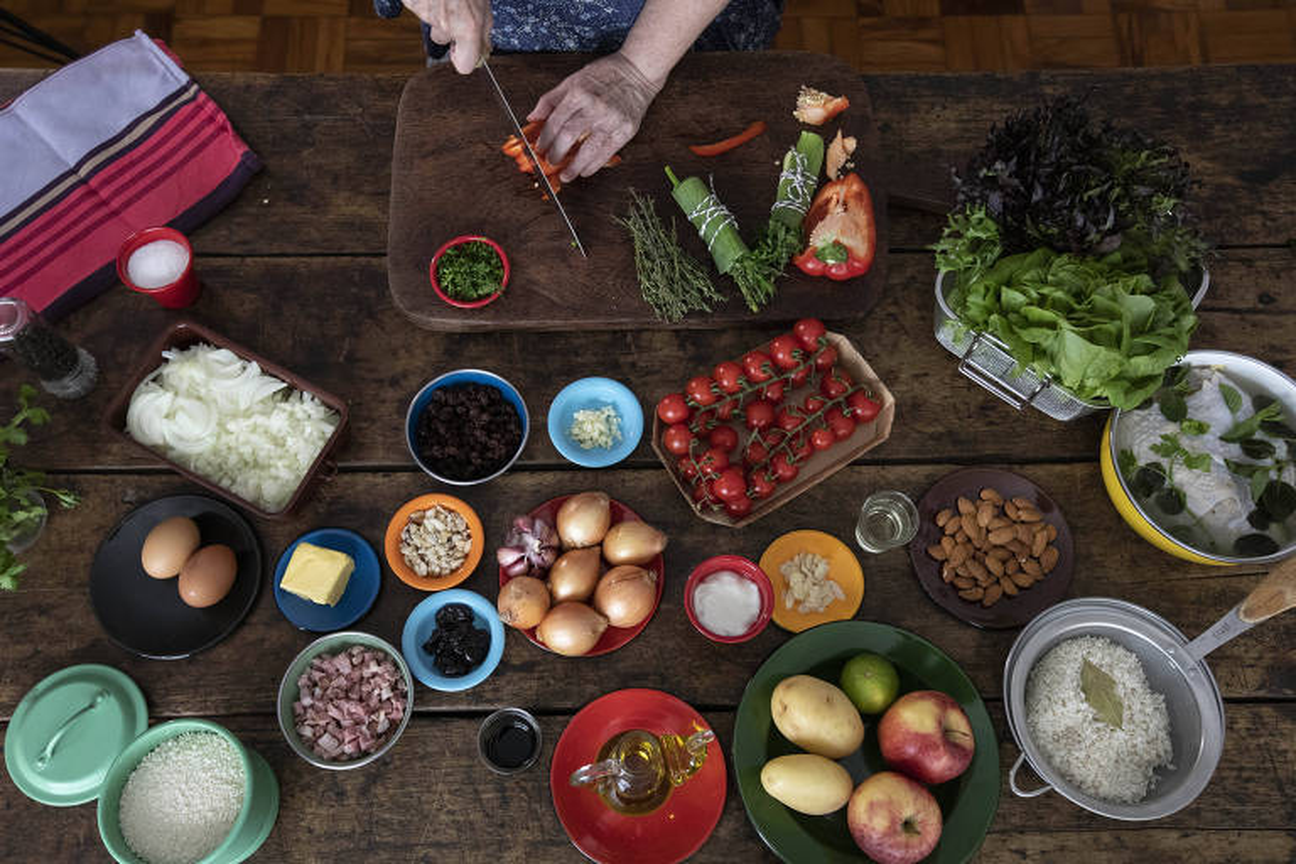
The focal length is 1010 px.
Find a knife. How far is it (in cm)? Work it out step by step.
Location: (534, 157)
Edge pixels: (483, 58), (586, 257)
Apparent size = sqrt((586 - 483)^2 + (257 - 58)^2) = 224 px
Physical size: about 22.1 cm
Depth = focal length * physical size / apparent size = 1010 * 22.1 / 224 = 99.6 cm
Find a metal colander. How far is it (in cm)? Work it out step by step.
Location: (1006, 372)
Edge pixels: (939, 341), (1195, 307)
Apparent size = sqrt((1195 - 939)^2 + (341 - 307)^2) = 258 px
Physical size: about 24.2 cm
Depth = focal length * physical size / apparent size = 1010 * 24.2 / 258 = 94.7 cm
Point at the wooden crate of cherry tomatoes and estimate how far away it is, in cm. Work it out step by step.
Location: (772, 424)
Edge pixels: (670, 475), (874, 373)
Apparent size = sqrt((874 - 670)^2 + (475 - 373)^2) = 228 px
Physical size: about 21.2 cm
Depth = focal length * physical size / apparent size = 1010 * 21.2 / 228 = 93.9 cm
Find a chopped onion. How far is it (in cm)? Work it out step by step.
Location: (230, 422)
Edge pixels: (137, 387), (314, 458)
Apparent size = sqrt((314 - 137)^2 + (458 - 387)^2) = 191 px
Physical size: about 17.6 cm
Depth = focal length * physical size / apparent size = 1010 * 17.6 / 191 = 93.1 cm
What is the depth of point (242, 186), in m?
1.047
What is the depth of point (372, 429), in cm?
97.6
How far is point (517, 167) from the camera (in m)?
1.038
